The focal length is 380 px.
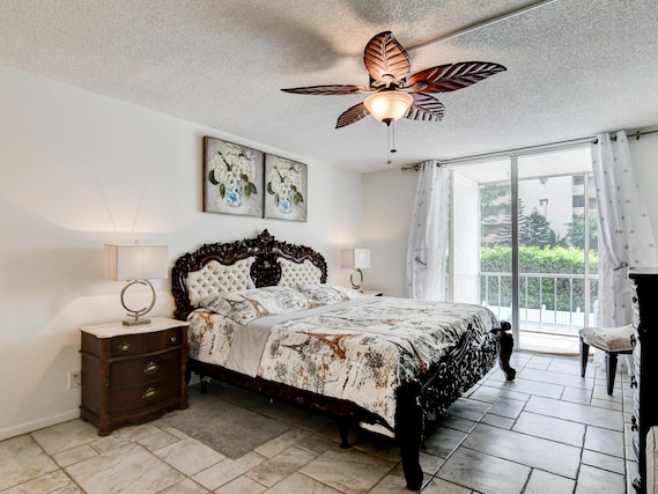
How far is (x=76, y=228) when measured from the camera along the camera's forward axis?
3.02 metres

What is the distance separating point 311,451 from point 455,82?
2516 mm

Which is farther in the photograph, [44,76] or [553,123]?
[553,123]

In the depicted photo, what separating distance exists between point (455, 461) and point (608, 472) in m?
0.88

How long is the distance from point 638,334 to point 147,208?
3.69 meters

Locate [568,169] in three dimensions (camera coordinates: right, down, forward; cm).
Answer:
(346, -112, 562)

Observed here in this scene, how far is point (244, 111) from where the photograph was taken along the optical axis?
3571mm

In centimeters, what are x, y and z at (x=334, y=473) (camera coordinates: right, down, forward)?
(3, 136, 227)

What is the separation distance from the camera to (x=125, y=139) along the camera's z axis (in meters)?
3.34

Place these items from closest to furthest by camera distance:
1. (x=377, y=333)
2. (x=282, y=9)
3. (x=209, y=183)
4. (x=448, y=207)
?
(x=282, y=9) → (x=377, y=333) → (x=209, y=183) → (x=448, y=207)

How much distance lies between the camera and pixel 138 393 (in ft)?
9.40

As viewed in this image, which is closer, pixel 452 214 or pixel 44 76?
pixel 44 76

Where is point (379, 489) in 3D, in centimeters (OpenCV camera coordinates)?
(28, 135, 212)

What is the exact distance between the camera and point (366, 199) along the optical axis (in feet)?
21.0

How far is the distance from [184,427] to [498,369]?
3.39 m

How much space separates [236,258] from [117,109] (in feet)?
6.00

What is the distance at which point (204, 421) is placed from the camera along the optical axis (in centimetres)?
295

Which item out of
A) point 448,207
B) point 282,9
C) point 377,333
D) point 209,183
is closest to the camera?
point 282,9

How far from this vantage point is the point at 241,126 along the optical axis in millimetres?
3984

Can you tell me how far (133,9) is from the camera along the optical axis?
207cm

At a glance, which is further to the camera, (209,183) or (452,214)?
(452,214)

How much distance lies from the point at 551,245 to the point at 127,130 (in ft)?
18.2

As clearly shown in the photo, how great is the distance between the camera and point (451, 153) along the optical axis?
17.0 feet
